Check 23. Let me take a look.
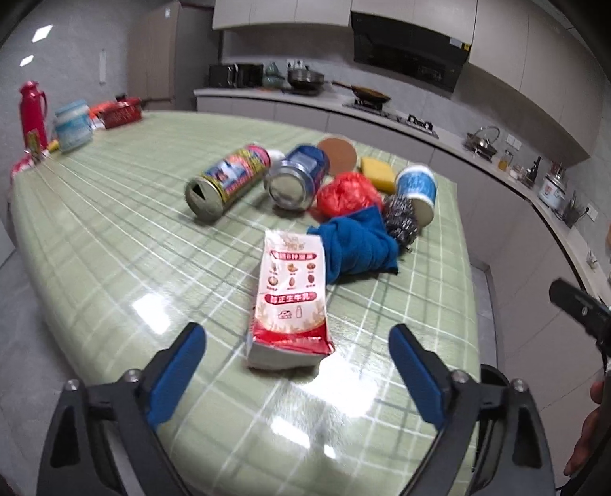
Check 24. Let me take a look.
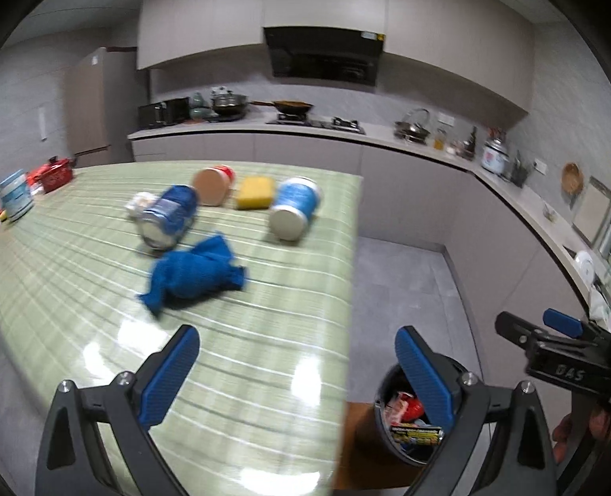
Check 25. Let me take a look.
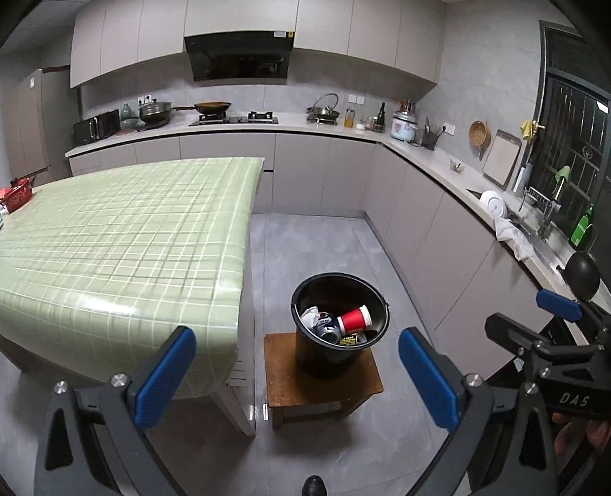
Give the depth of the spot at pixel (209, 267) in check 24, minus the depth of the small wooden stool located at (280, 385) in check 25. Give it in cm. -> -35.8
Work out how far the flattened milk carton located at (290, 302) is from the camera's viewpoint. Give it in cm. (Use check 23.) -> 15.2
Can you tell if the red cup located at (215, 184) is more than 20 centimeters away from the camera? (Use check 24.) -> Yes
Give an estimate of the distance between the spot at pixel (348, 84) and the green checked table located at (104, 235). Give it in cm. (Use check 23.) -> 222.4
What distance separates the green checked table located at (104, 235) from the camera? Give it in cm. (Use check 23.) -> 21.0
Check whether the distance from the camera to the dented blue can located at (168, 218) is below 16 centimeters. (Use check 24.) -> No
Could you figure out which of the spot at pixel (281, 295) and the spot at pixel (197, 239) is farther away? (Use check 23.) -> spot at pixel (197, 239)
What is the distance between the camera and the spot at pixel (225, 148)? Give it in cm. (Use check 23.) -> 43.2
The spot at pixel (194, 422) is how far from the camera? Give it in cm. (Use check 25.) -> 73.6
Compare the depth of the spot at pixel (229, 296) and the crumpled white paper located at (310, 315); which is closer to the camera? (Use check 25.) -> spot at pixel (229, 296)
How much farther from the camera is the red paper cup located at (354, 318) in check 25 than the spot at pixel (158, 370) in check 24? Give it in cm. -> 51.6
